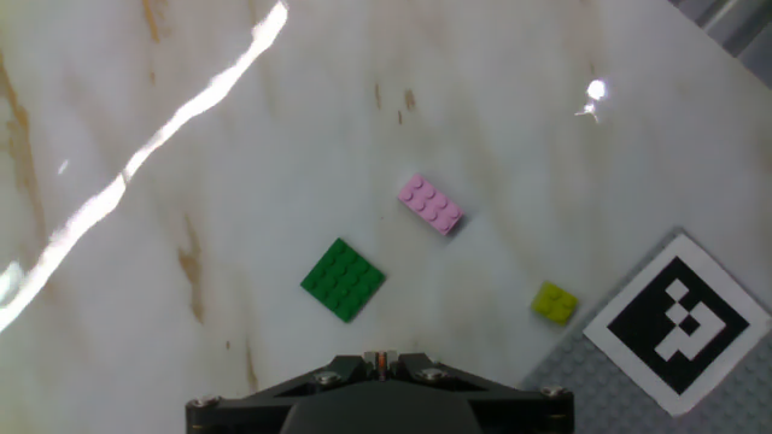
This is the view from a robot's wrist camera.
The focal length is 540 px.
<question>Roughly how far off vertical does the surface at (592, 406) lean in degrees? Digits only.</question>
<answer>89</answer>
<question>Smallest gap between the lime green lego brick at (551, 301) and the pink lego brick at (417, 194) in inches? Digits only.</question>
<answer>2.1</answer>
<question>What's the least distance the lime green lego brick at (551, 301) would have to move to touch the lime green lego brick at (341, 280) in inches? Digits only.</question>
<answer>3.0</answer>
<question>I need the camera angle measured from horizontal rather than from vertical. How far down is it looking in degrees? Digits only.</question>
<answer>87</answer>
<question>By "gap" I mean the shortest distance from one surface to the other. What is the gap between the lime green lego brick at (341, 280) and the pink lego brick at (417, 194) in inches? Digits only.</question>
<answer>1.4</answer>
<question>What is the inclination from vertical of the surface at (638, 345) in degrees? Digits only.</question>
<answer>89</answer>
